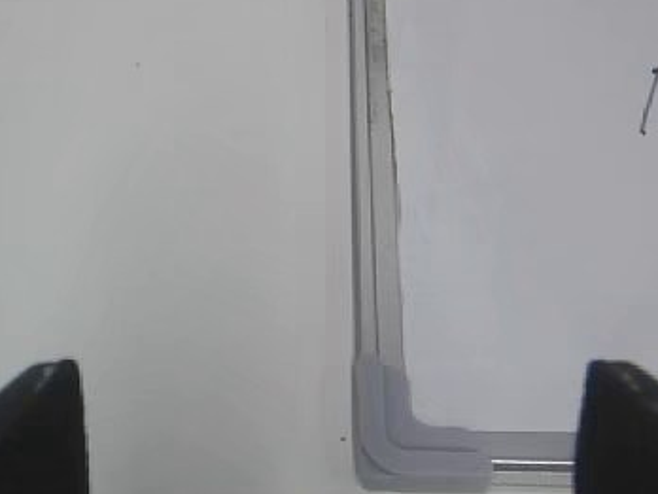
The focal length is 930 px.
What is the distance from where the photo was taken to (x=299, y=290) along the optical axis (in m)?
0.39

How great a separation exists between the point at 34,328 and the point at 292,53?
189 mm

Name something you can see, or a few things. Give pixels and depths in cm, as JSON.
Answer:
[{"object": "white table", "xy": [69, 101], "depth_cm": 45.5}]

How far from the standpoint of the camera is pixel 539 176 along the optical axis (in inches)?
16.62

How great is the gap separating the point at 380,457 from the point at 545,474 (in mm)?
59

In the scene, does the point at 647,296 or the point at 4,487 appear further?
the point at 647,296

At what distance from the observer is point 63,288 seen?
0.39 meters

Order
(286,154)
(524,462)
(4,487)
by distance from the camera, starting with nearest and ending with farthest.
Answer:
(4,487)
(524,462)
(286,154)

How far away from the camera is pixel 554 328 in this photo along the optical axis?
0.38m

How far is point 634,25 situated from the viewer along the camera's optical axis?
0.48 metres

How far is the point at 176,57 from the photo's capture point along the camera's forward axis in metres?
0.47

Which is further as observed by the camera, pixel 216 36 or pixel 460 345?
pixel 216 36

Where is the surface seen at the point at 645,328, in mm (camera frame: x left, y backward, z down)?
(-126, -379, 32)

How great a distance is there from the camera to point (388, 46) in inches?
18.56

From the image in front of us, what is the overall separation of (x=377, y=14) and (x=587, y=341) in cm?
20.8

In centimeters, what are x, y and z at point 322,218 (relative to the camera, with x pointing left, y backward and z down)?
(0.3, -41.3, -1.3)

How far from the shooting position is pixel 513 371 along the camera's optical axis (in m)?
0.37

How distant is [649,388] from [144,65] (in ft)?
1.30
